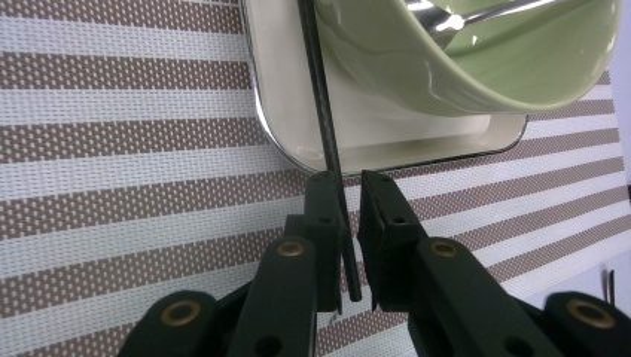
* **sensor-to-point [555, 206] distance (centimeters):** 21.1
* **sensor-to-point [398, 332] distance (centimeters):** 15.2
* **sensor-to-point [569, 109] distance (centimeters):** 22.6
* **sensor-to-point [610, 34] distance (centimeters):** 11.8
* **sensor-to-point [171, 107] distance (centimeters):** 11.7
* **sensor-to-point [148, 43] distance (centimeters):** 11.5
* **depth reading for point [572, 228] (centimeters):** 21.8
